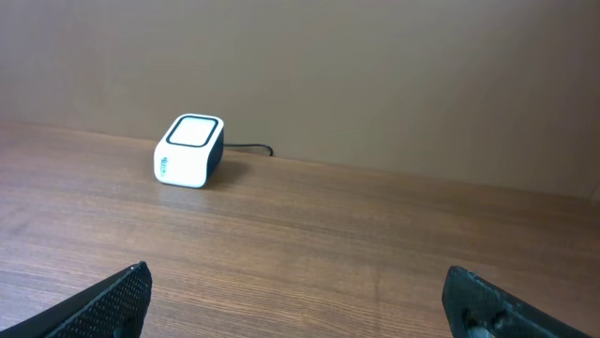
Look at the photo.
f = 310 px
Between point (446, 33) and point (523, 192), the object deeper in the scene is point (523, 192).
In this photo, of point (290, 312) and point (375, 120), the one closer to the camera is point (290, 312).
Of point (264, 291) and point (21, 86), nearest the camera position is point (264, 291).
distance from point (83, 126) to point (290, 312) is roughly 65cm
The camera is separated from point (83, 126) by 67cm.
